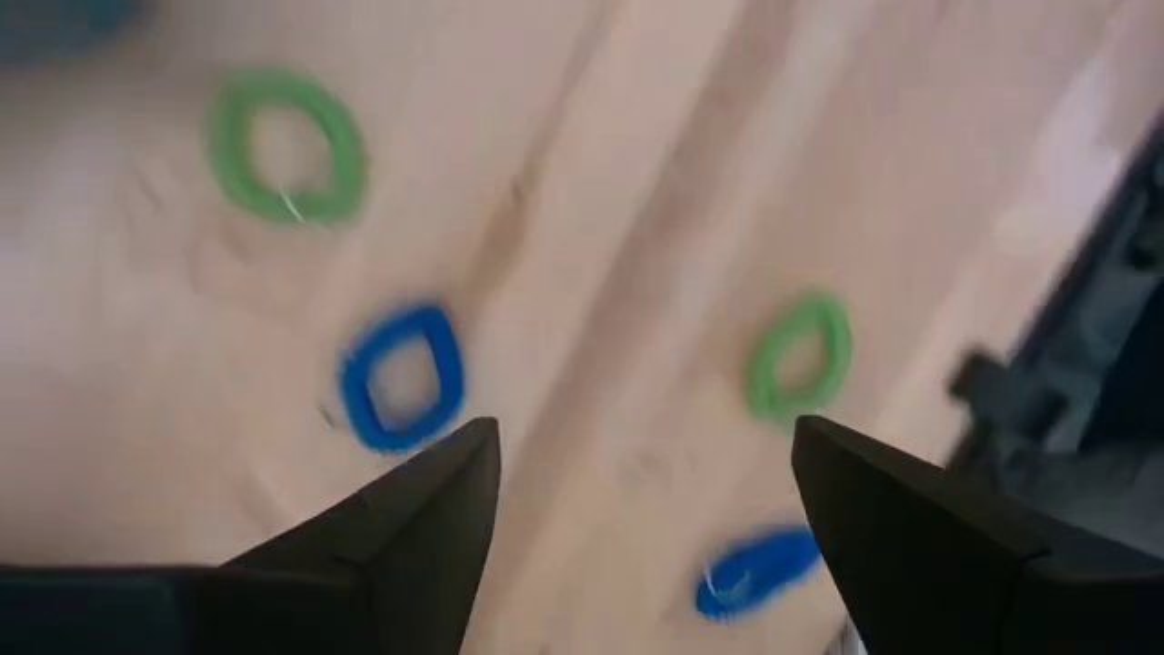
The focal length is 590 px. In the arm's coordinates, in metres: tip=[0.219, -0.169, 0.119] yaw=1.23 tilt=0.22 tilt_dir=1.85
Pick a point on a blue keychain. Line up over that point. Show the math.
Blue keychain: at (422, 321)
Going straight down, the gripper lands at: (553, 310)
Error right in the picture ≈ -0.050 m
Error up in the picture ≈ -0.002 m
Picture right, in the arm's axes = (cos(yaw), sin(yaw)) = (cos(1.23), sin(1.23)) = (0.334, 0.942)
Picture up, in the arm's axes = (-sin(yaw), cos(yaw)) = (-0.942, 0.334)
Move = error right * picture right + error up * picture up = -0.050 * (0.334, 0.942) + (-0.002) * (-0.942, 0.334) = (-0.015, -0.048) m
Goal = tip + move = (0.219, -0.169) + (-0.015, -0.048) = (0.204, -0.217) m
Distance to move = sqrt((-0.015)^2 + (-0.048)^2) = 0.050 m
Lined up to begin with (within 0.02 m)? 0.050 >= 0.02, so no
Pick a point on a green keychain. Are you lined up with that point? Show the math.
Green keychain: at (260, 88)
Going straight down, the gripper lands at: (553, 310)
Error right in the picture ≈ -0.100 m
Error up in the picture ≈ 0.081 m
Picture right, in the arm's axes = (cos(yaw), sin(yaw)) = (cos(1.23), sin(1.23)) = (0.334, 0.942)
Picture up, in the arm's axes = (-sin(yaw), cos(yaw)) = (-0.942, 0.334)
Move = error right * picture right + error up * picture up = -0.100 * (0.334, 0.942) + 0.081 * (-0.942, 0.334) = (-0.110, -0.067) m
Goal = tip + move = (0.219, -0.169) + (-0.110, -0.067) = (0.109, -0.236) m
Distance to move = sqrt((-0.110)^2 + (-0.067)^2) = 0.129 m
Lined up (within 0.02 m)? 0.129 >= 0.02, so no
